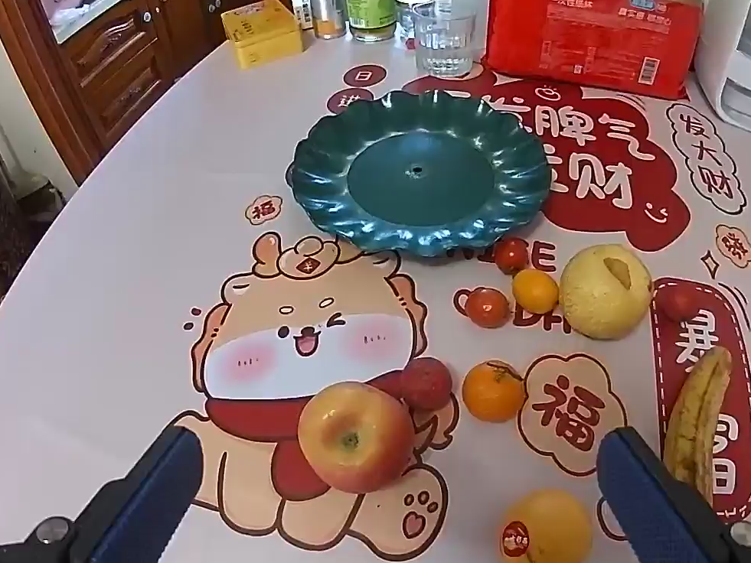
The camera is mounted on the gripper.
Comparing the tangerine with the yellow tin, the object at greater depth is the yellow tin.
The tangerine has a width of 42 mm.
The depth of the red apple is 251 mm.
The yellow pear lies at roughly 290 mm from the camera.
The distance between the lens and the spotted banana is 255 mm.
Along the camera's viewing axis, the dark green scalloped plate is 429 mm out.
